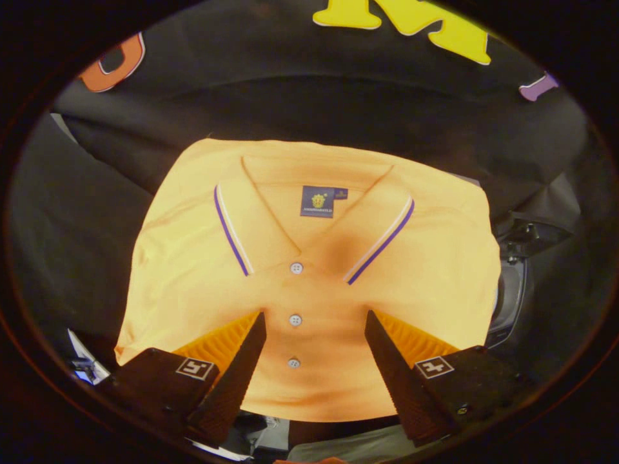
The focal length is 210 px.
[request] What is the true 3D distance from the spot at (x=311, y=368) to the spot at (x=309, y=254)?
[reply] 11.0 cm
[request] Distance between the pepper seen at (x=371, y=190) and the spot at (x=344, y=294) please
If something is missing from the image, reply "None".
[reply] None
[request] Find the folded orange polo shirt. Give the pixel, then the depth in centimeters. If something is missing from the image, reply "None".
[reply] (x=312, y=283), 15.4 cm
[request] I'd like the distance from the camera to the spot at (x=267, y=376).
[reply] 13.0 cm
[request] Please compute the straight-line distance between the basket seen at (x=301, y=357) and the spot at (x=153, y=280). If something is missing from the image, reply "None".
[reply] None
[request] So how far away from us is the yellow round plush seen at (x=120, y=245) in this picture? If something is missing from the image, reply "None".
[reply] None
